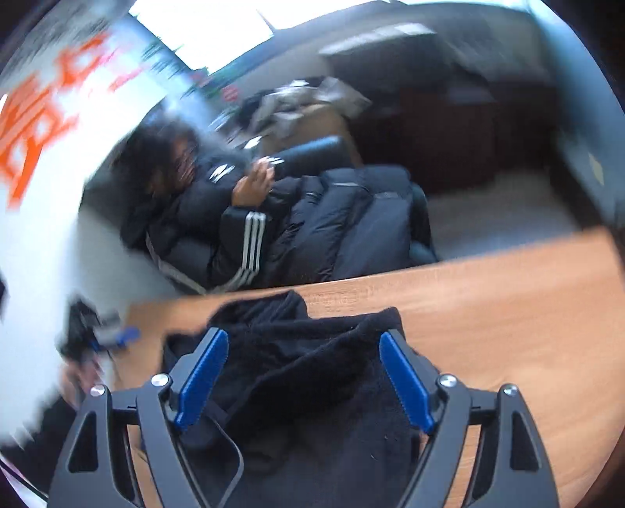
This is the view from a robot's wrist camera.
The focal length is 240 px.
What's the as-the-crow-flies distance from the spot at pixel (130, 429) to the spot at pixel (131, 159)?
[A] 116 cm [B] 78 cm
B
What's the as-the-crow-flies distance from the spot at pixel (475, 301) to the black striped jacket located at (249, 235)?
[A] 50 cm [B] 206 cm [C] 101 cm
A
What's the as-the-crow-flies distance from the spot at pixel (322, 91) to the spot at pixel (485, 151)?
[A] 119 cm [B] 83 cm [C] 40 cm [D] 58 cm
B
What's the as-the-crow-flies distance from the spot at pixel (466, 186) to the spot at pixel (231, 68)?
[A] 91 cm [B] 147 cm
B
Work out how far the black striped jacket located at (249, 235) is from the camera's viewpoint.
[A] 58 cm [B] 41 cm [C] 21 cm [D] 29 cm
A
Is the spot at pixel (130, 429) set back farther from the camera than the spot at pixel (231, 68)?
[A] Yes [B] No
B
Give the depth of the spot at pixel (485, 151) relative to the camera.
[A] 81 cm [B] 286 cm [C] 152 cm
A
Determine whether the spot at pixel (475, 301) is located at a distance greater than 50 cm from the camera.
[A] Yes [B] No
B
